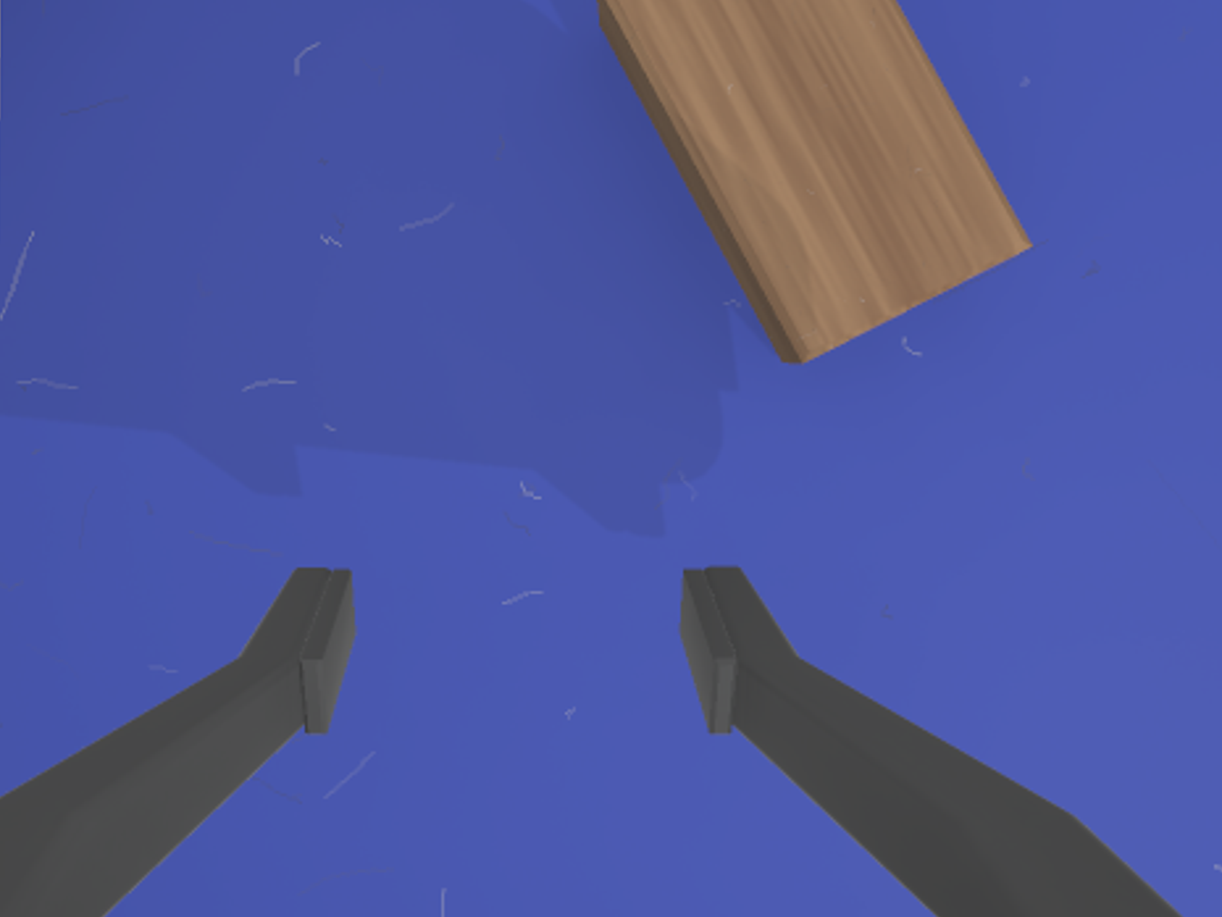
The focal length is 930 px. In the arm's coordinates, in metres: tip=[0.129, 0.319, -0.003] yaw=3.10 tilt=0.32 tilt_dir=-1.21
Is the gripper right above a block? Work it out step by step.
Block: pixel (805, 114)
Where the gripper would land: (532, 569)
Gap right in the image: about 0.035 m
Gap up in the image: about 0.058 m
Image right, in the arm's axes = (cos(yaw), sin(yaw)) = (cos(3.10), sin(3.10)) = (-0.999, 0.042)
Image up, in the arm's axes = (-sin(yaw), cos(yaw)) = (-0.042, -0.999)
Move = gap right * image right + gap up * image up = 0.035 * (-0.999, 0.042) + 0.058 * (-0.042, -0.999) = (-0.037, -0.056) m
Target = tip + move = (0.129, 0.319) + (-0.037, -0.056) = (0.092, 0.263) m
Length of the move = sqrt((-0.037)^2 + (-0.056)^2) = 0.067 m
Lined up (within 0.02 m)? 0.067 >= 0.02, so no
